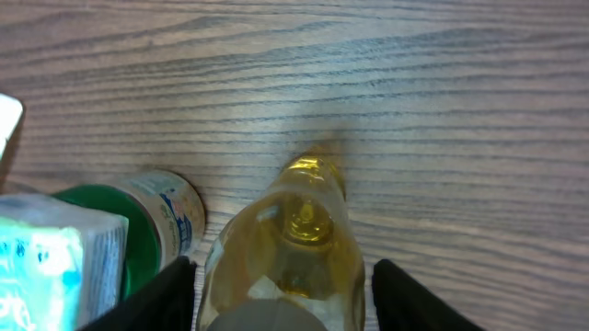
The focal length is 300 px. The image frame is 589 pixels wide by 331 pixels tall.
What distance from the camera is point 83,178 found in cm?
21.7

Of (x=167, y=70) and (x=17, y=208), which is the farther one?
(x=167, y=70)

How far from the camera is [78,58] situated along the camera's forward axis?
0.677 feet

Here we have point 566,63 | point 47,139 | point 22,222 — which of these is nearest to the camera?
point 22,222

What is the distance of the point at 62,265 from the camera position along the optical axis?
0.099 m

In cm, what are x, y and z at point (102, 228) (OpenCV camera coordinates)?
(-7.0, 2.4, 11.0)

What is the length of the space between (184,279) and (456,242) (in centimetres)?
17.5

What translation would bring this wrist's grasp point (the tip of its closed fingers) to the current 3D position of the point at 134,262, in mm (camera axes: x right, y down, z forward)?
(-69, 9, 35)

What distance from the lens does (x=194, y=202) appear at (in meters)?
0.194

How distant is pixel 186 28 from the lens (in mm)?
195

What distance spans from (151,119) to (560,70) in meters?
0.257

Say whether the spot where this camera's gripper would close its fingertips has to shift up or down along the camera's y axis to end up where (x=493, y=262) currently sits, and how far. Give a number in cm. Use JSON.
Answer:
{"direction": "down", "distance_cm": 2.9}

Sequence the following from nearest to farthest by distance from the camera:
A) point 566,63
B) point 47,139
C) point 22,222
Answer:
point 22,222, point 566,63, point 47,139

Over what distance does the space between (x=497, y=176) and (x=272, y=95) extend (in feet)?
0.493

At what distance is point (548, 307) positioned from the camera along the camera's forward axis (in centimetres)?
18.9

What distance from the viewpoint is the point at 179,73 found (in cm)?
19.9

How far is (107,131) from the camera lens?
0.210 m

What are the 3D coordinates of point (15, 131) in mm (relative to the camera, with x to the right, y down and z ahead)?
(-205, -24, 219)

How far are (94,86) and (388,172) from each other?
0.210 meters

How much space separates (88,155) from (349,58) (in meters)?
0.194

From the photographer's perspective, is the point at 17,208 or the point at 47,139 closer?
the point at 17,208

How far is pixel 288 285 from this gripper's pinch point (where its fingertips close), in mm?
24

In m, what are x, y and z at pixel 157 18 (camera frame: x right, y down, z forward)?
(-0.089, -0.097, 0.197)

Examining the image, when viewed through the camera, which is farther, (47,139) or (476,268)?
(47,139)

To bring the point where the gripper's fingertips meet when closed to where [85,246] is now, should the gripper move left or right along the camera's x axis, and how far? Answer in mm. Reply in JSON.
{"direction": "left", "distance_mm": 71}

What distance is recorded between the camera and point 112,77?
205 mm

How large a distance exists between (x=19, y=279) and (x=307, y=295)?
0.101m
